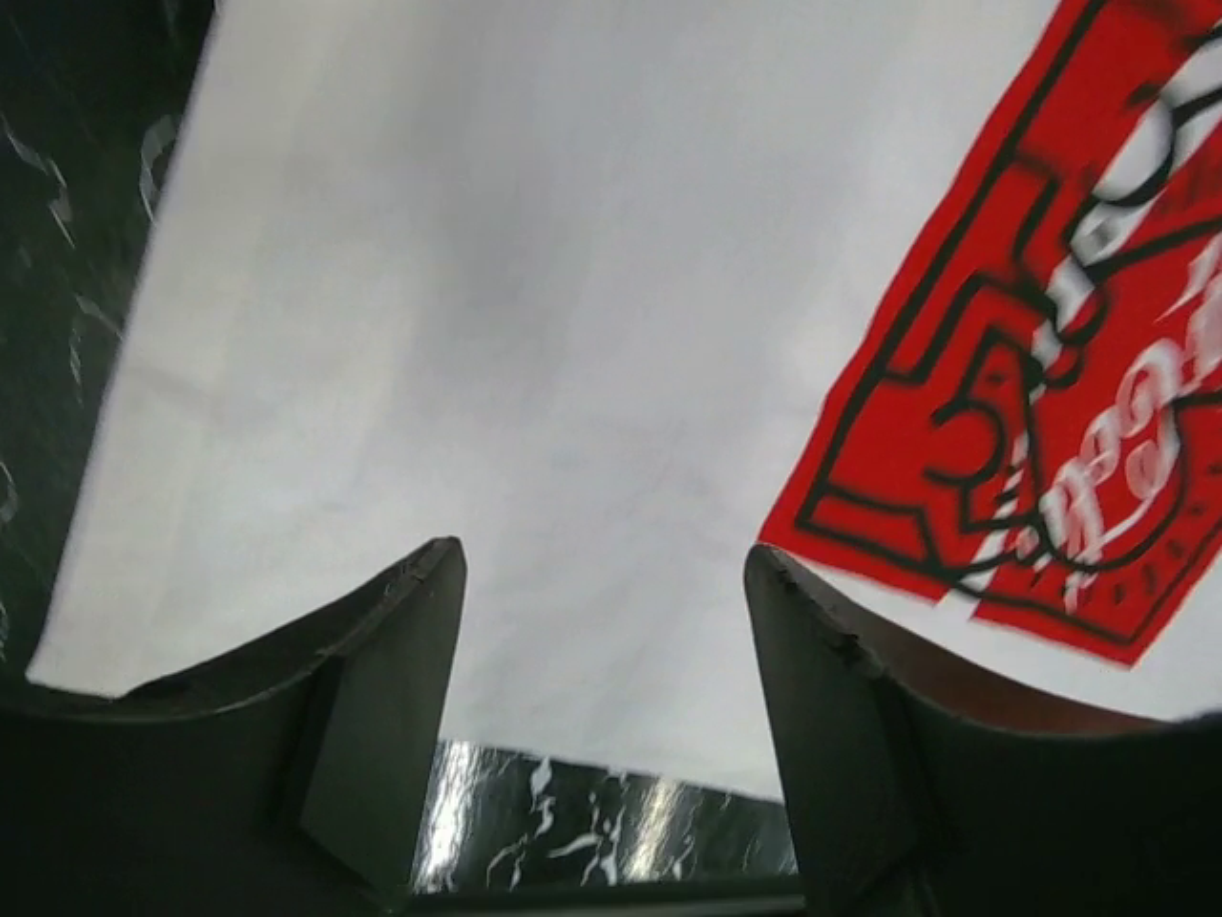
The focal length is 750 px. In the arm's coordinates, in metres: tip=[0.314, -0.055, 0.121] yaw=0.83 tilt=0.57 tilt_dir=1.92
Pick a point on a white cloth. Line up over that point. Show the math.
White cloth: at (516, 325)
Spot straight below the gripper: (515, 409)
Offset right in the image ≈ 0.001 m
Offset up in the image ≈ 0.028 m
Image right, in the arm's axes = (cos(yaw), sin(yaw)) = (cos(0.83), sin(0.83)) = (0.675, 0.738)
Image up, in the arm's axes = (-sin(yaw), cos(yaw)) = (-0.738, 0.675)
Move = offset right * image right + offset up * image up = 0.001 * (0.675, 0.738) + 0.028 * (-0.738, 0.675) = (-0.020, 0.020) m
Goal = tip + move = (0.314, -0.055) + (-0.020, 0.020) = (0.294, -0.035) m
Distance to move = sqrt((-0.020)^2 + 0.020^2) = 0.028 m
Lined up before moving (within 0.02 m)? 0.028 >= 0.02, so no
